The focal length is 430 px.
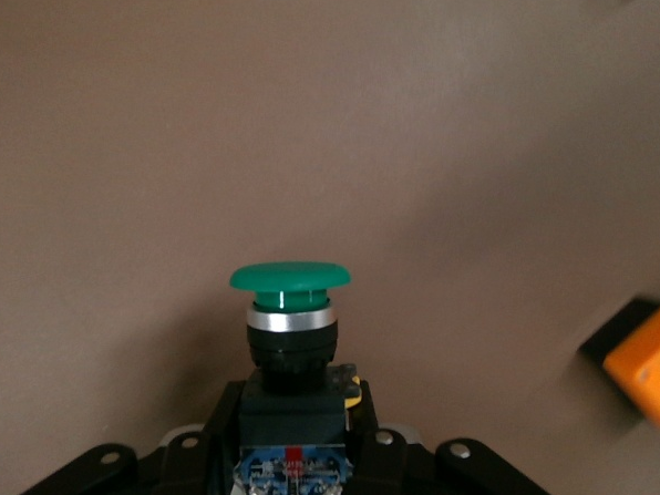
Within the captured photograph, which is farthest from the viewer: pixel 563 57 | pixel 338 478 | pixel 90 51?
pixel 563 57

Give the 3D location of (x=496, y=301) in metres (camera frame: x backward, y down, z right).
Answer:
(-0.359, 0.045, 0.139)

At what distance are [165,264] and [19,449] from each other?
191 mm

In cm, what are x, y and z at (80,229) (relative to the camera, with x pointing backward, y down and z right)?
(-33.0, -1.4, -19.5)

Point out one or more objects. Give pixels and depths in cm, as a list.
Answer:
- green-capped button (289, 310): 13.6 cm

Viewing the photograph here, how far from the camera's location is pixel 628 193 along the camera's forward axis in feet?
1.182

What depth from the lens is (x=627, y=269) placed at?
0.365m

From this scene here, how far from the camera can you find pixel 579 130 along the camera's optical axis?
35.3 centimetres

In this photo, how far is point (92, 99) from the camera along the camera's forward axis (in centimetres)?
32.4

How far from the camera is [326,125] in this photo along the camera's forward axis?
1.110ft

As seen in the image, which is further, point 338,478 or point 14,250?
point 14,250

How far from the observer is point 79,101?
1.060 ft

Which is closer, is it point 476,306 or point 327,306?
point 327,306

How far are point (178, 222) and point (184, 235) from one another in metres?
0.011

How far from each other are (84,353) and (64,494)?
28.1 cm

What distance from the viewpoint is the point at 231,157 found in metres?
0.335

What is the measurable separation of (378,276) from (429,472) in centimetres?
24.4

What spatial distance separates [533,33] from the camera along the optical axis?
0.344 meters
